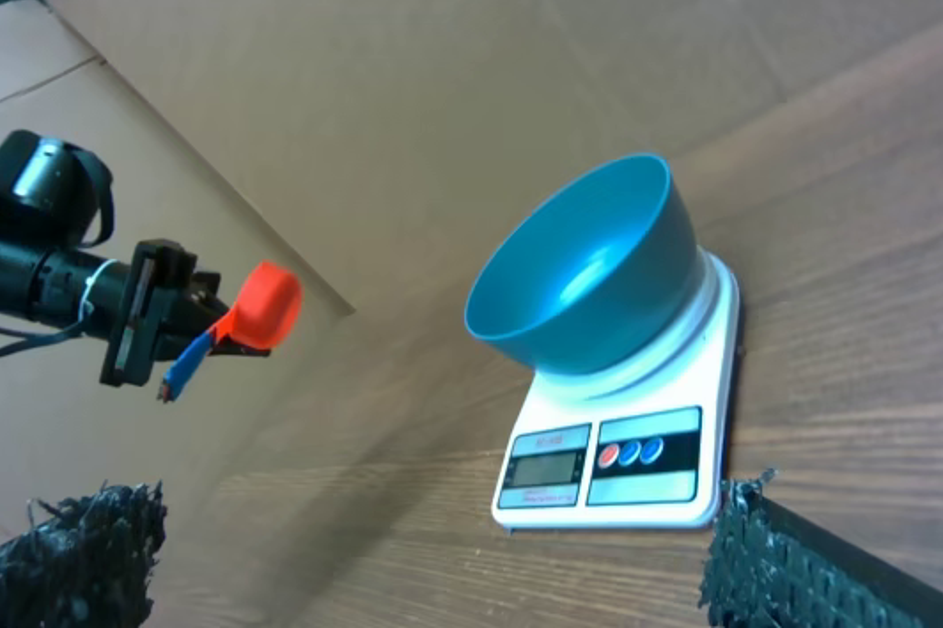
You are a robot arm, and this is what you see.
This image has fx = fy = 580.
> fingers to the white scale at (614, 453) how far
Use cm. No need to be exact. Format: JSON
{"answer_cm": 26}
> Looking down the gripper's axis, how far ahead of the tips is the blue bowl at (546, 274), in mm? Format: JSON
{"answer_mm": 355}
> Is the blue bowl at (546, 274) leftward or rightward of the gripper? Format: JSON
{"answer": "right"}
